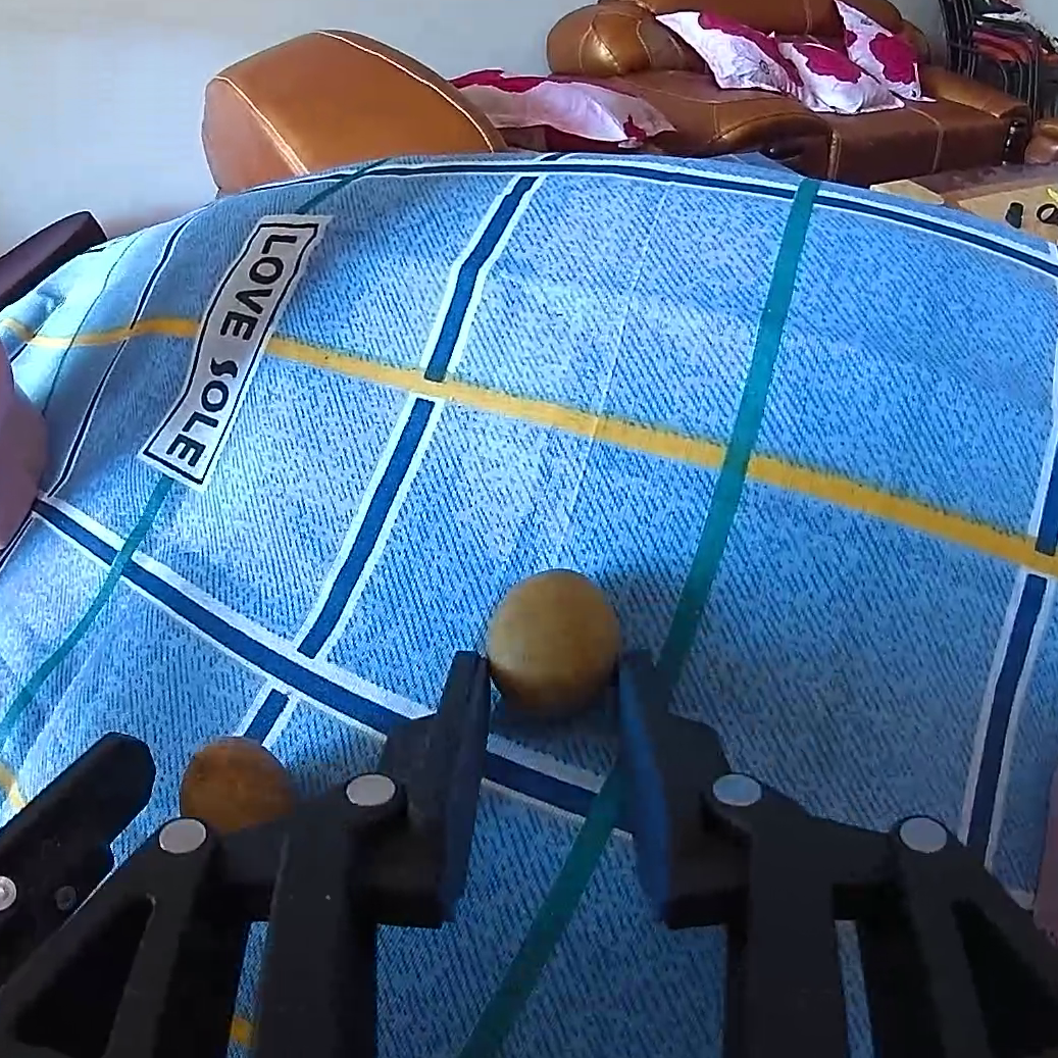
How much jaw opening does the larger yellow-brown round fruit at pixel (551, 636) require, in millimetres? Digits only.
25

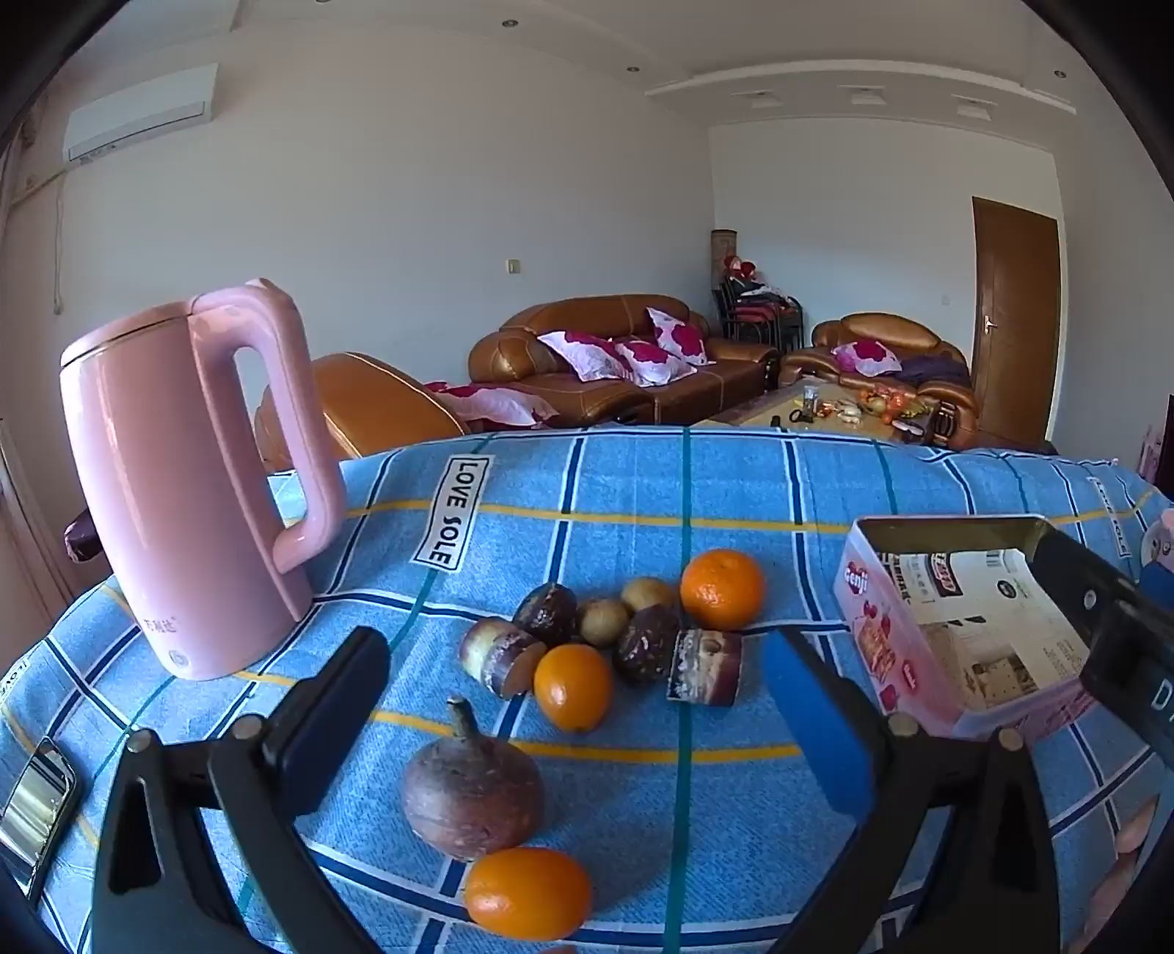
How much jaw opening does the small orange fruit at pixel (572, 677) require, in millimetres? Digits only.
34

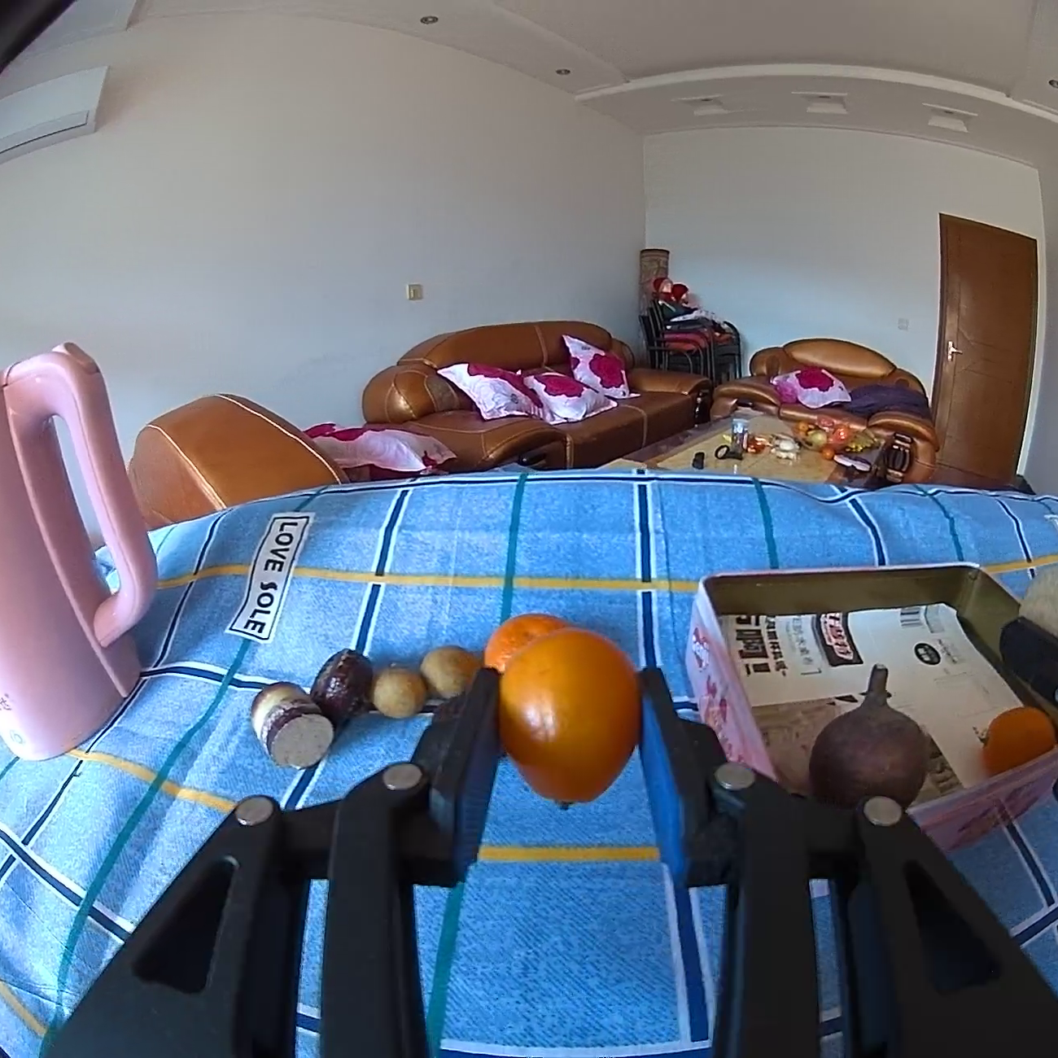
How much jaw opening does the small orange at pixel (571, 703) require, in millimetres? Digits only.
31

